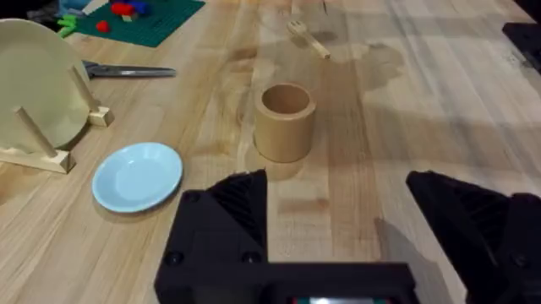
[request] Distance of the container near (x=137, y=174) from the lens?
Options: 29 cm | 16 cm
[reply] 29 cm
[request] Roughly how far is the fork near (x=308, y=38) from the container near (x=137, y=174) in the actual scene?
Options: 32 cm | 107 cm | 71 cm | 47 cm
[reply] 32 cm
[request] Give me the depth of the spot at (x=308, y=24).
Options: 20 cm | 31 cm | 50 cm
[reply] 50 cm
